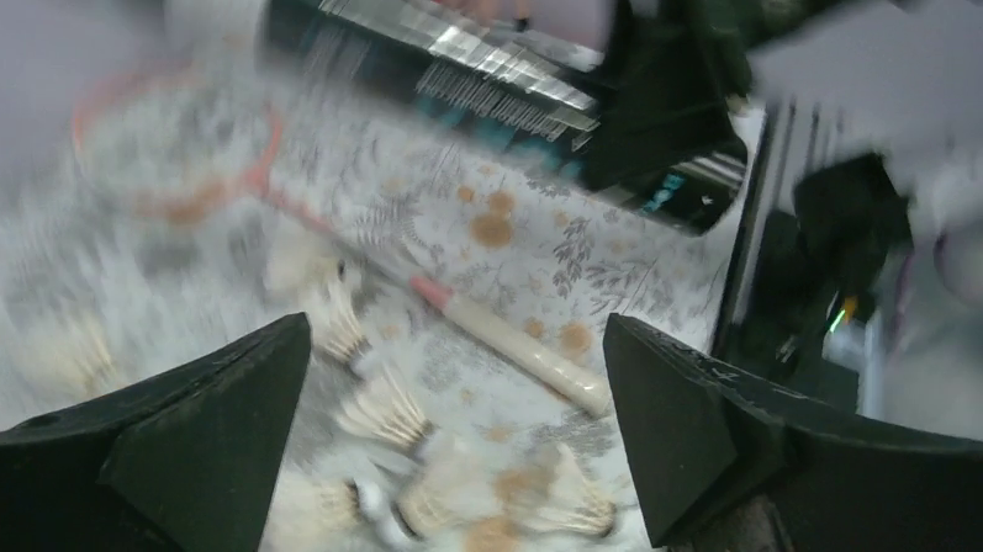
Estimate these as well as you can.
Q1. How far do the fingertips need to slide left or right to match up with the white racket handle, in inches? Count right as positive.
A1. +3.8

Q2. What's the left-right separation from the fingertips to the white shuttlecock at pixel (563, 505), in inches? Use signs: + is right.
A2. +3.0

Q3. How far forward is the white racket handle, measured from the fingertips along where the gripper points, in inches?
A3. 4.8

